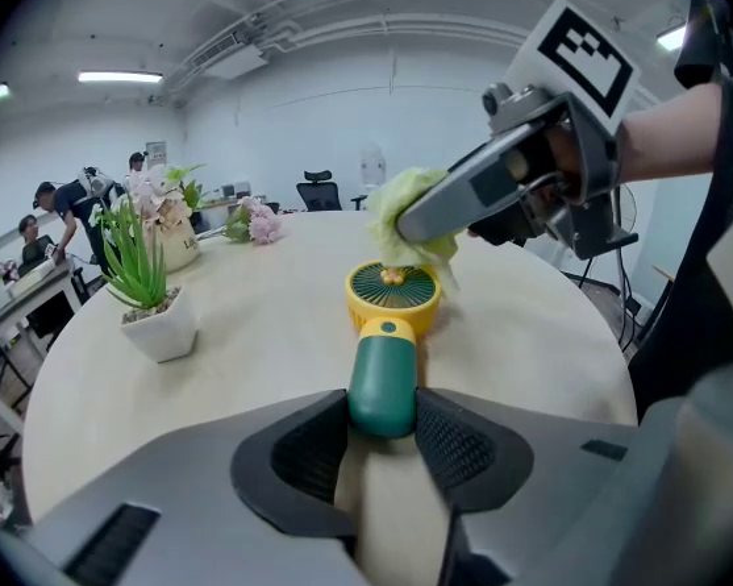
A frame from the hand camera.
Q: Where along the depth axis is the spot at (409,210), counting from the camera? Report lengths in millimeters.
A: 129
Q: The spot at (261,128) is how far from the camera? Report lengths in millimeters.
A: 2517
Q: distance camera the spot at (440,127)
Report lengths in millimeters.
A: 2007
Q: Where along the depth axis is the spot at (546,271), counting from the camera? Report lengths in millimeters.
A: 304
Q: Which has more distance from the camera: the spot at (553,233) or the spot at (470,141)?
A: spot at (470,141)
